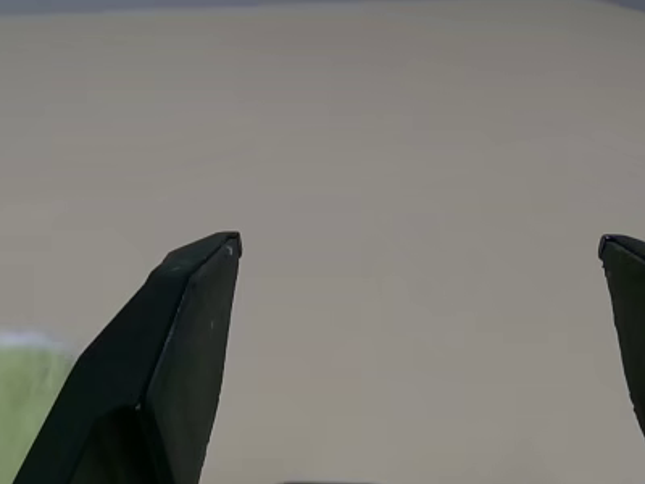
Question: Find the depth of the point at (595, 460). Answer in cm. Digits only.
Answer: 22.8

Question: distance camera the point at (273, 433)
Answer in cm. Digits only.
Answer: 23.9

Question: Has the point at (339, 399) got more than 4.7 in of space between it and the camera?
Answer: yes

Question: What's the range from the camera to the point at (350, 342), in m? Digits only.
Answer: 0.283

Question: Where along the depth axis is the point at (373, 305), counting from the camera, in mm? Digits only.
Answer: 306

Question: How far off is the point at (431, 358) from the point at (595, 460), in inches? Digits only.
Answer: 2.9

